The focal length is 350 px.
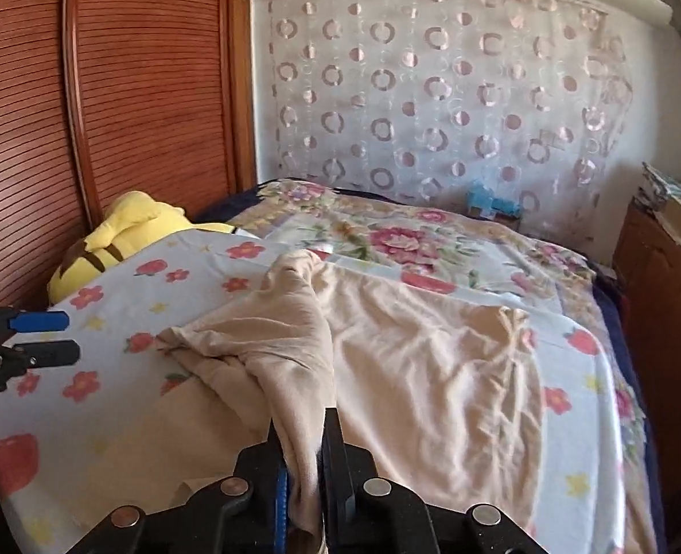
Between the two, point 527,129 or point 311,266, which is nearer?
point 311,266

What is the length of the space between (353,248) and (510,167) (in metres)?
1.253

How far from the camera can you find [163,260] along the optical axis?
0.491 metres

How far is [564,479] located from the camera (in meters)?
0.208

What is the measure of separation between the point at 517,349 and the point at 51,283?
2.732ft

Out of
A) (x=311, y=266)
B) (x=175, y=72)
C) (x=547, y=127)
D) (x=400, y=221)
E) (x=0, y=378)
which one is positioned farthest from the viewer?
(x=547, y=127)

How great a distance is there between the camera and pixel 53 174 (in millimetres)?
682

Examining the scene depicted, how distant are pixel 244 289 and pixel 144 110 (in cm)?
88.3

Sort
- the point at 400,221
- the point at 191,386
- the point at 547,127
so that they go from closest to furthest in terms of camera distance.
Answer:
the point at 191,386, the point at 400,221, the point at 547,127

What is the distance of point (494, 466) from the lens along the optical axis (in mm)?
217

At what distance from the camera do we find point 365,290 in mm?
398

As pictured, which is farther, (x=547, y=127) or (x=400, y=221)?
(x=547, y=127)

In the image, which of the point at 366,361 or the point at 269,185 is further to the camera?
the point at 269,185

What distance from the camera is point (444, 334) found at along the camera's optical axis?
1.120 ft

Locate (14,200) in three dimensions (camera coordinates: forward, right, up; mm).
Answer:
(583, -776, 232)

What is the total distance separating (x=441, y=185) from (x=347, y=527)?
2.094 meters

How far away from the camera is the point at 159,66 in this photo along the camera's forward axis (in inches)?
35.78

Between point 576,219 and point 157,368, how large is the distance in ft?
6.889

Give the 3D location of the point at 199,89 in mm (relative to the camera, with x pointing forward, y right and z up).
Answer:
(1106, -483, 707)

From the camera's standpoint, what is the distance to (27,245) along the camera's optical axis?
2.123 feet

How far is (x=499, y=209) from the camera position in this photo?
1764 millimetres

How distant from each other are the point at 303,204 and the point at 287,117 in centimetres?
107.7

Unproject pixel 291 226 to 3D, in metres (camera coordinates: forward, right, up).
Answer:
(1.204, -0.163, 0.174)
